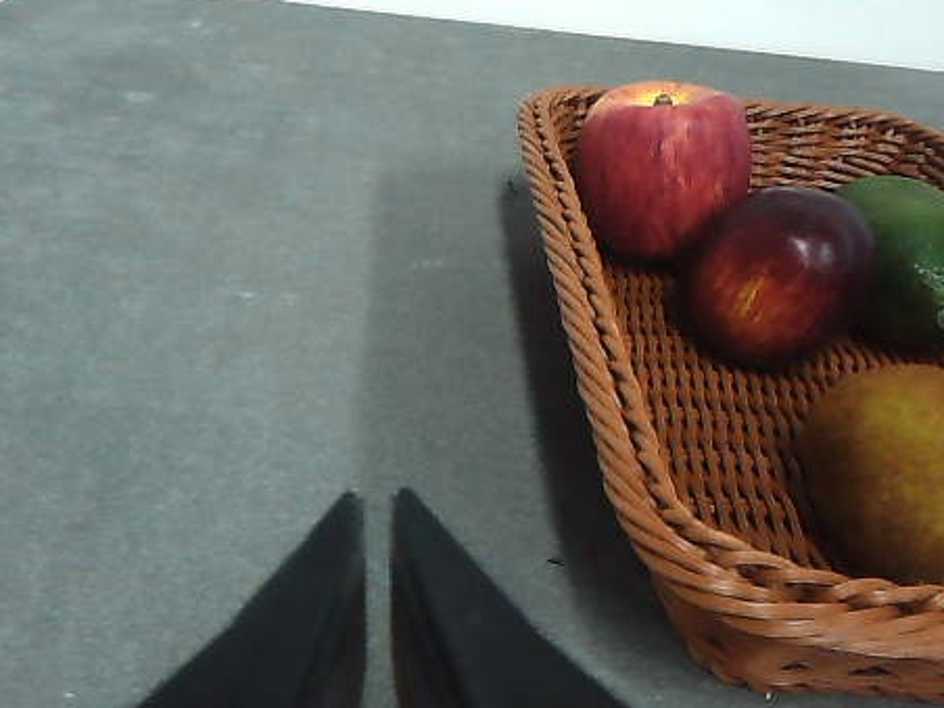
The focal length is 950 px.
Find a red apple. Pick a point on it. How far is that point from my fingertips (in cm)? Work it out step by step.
Where the fingertips would meet: pixel (387, 519), depth ≈ 12.3 cm
Red apple: pixel (663, 145), depth ≈ 36.2 cm
Ahead = object depth - fingertip depth = 36.2 - 12.3 = 23.9 cm
Right of the fingertips ≈ 10.7 cm
Down from the fingertips ≈ -8.6 cm
Distance = √(ahead² + right² + down²) = √(23.9² + 10.7² + (-8.6)²) = 27.6 cm
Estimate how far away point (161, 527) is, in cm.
27.4
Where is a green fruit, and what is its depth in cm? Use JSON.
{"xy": [932, 247], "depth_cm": 33.9}
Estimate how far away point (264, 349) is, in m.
0.35
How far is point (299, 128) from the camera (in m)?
0.52
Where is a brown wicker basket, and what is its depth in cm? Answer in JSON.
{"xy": [690, 427], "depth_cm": 31.8}
